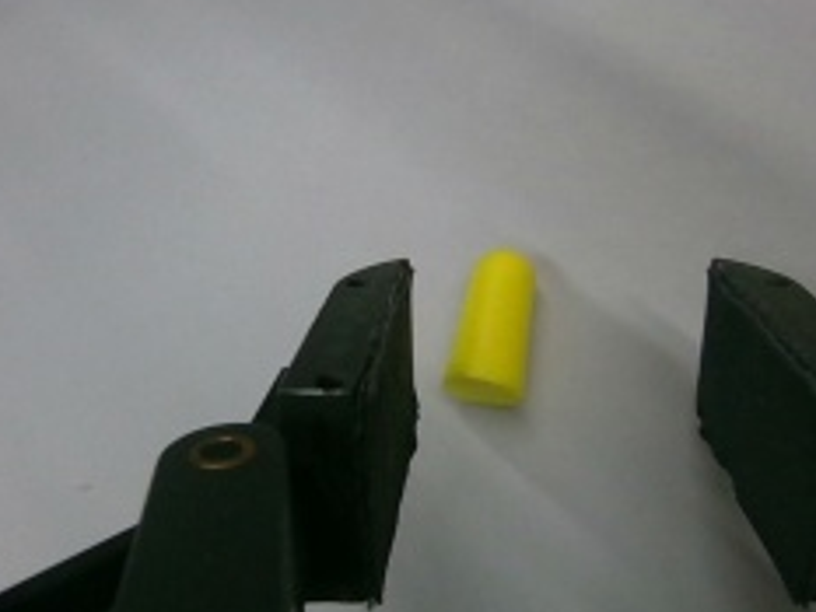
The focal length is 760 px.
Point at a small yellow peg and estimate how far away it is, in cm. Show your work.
Pixel: (492, 330)
Endpoints: (483, 402), (500, 249)
Apparent size = √((500 - 483)² + (402 - 249)²) = 154 px
Real size ≈ 2.5 cm
Depth = focal length · real size / apparent size = 760 · 2.5 / 154 = 12.3 cm
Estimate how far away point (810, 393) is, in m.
0.070
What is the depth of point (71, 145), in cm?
16.1
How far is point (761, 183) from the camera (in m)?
0.131
